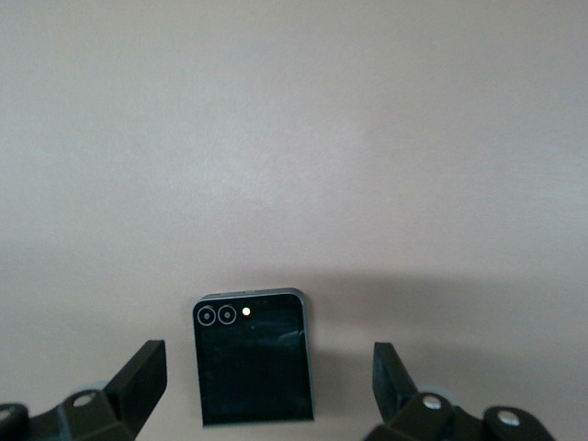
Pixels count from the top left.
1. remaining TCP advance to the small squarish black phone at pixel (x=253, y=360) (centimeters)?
5.7 centimeters
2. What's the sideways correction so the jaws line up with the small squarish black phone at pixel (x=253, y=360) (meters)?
left: 0.016 meters
